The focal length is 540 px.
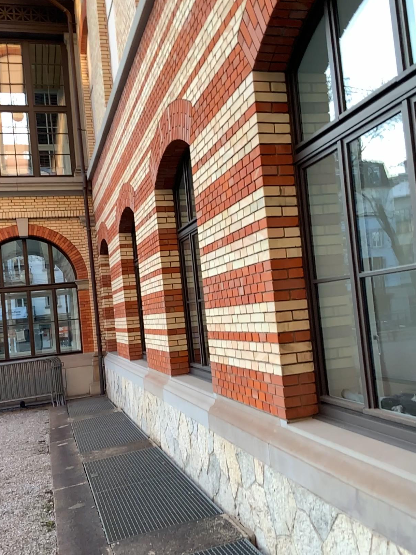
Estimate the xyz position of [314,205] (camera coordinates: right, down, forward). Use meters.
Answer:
(0.74, -0.50, 3.82)

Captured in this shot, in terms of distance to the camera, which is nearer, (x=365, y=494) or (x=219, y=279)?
(x=365, y=494)

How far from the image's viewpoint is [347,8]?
3.06 metres

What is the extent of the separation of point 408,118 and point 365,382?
145 cm

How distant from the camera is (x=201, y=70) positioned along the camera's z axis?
4557 mm

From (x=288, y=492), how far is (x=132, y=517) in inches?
68.6

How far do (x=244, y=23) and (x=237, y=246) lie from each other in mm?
1557

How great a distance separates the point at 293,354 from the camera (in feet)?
11.7

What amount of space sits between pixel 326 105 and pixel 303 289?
4.03 feet

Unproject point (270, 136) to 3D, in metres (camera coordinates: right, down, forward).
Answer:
(0.42, -0.95, 3.70)

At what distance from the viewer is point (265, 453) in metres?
3.67

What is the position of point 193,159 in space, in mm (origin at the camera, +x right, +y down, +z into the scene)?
(-130, -1072, 4945)

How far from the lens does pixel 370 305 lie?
10.1 feet

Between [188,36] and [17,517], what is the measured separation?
14.8ft

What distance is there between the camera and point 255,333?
3898 mm

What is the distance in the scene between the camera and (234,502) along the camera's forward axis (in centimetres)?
428

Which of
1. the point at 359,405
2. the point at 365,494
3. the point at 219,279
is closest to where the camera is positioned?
the point at 365,494

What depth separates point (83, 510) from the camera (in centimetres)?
480

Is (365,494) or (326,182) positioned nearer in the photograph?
(365,494)

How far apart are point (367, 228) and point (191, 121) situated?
234 cm

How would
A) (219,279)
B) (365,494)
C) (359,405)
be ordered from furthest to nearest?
(219,279) → (359,405) → (365,494)

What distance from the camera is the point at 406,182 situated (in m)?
2.66

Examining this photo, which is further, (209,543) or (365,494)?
(209,543)
